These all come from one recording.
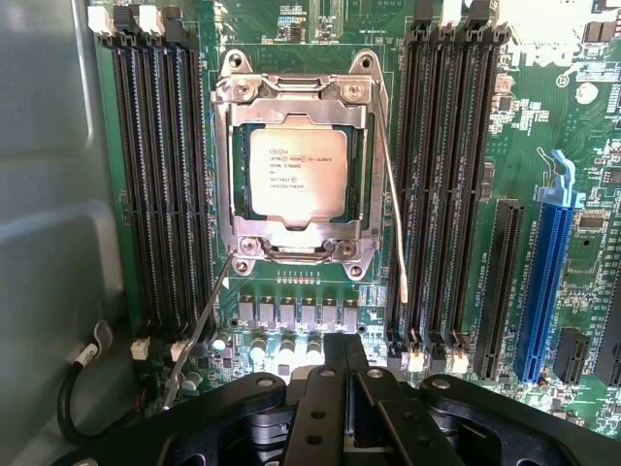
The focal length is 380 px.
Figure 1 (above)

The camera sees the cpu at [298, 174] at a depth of 6.6 inches.
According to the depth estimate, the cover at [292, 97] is 6.3 inches from the camera.
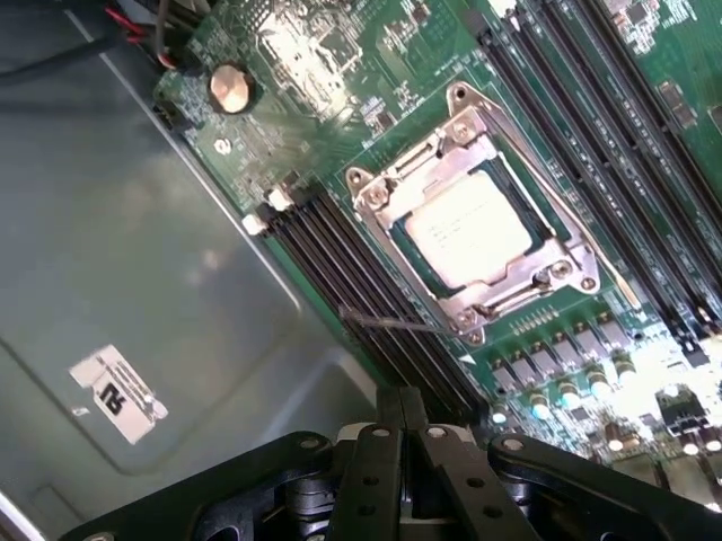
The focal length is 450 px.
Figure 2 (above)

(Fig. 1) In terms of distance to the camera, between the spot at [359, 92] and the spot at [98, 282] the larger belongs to the spot at [98, 282].
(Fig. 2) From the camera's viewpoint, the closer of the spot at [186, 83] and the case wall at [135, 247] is the case wall at [135, 247].
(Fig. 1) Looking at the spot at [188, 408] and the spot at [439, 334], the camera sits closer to the spot at [188, 408].
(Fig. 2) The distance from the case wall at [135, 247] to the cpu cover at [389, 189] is 4.2 inches.
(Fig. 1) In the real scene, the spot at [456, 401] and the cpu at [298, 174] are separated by 4.3 inches, point to point.
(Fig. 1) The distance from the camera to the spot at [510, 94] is 6.3 inches.
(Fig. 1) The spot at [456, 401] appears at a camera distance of 3.7 inches.
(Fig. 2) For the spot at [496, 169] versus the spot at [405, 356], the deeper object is the spot at [405, 356].
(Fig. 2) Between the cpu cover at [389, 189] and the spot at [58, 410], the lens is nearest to the spot at [58, 410].
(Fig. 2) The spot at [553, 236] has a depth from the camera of 7.0 inches.
